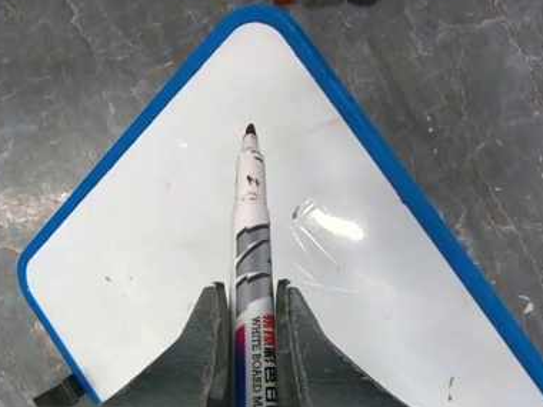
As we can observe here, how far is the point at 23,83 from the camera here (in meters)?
0.373

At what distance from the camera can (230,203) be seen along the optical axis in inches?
9.28

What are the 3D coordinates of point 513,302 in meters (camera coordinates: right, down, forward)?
(0.147, 0.060, 0.374)

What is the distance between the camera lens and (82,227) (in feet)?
0.930

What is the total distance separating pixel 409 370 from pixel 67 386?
19.7 cm

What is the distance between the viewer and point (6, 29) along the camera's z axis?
37.9 centimetres

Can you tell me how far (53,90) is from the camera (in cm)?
37.3

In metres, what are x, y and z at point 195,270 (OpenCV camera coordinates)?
(-0.031, 0.027, 0.248)

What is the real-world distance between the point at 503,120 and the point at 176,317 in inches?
10.01

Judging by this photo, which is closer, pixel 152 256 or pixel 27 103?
pixel 152 256

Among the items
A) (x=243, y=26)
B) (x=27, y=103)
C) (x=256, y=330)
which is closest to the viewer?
(x=256, y=330)

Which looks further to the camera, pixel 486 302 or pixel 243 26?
pixel 243 26

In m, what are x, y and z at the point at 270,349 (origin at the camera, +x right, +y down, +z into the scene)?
(0.000, 0.025, 0.103)

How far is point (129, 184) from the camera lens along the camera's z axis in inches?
10.30

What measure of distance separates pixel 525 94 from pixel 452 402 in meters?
0.256

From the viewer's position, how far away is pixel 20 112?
369mm

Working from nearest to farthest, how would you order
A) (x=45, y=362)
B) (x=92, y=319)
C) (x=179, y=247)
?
(x=179, y=247), (x=92, y=319), (x=45, y=362)

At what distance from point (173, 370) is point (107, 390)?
0.222m

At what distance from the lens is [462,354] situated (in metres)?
0.207

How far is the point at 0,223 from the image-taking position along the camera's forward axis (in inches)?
13.94

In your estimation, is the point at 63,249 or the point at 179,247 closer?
the point at 179,247

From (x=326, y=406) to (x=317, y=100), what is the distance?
151mm

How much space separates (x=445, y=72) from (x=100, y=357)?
0.892ft
